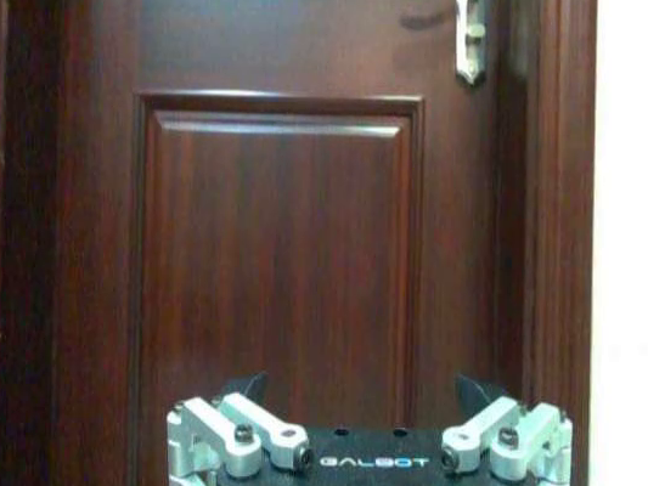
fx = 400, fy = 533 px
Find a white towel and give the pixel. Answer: I can't see the white towel here.
i need the depth for the door at 276,261
Tell me briefly. Answer: The door at 276,261 sits about 61.8 cm away.
